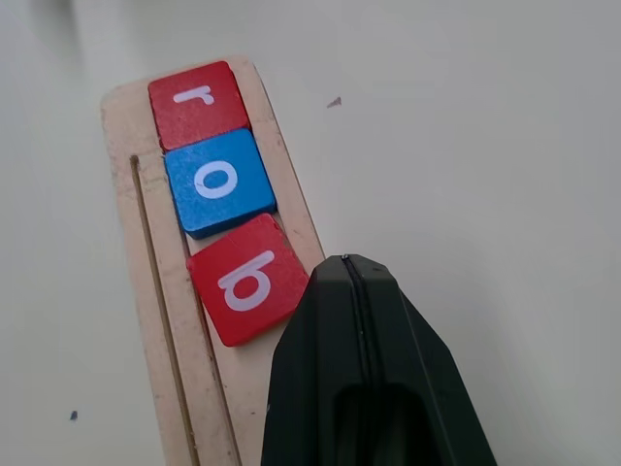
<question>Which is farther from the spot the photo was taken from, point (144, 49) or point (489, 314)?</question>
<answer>Point (144, 49).</answer>
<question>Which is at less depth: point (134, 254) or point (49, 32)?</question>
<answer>Point (134, 254).</answer>
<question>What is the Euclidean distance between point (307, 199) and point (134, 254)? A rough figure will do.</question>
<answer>62 millimeters.</answer>
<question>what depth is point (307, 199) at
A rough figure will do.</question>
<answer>140 millimeters.</answer>
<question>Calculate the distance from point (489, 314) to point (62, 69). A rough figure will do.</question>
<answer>196 millimeters.</answer>
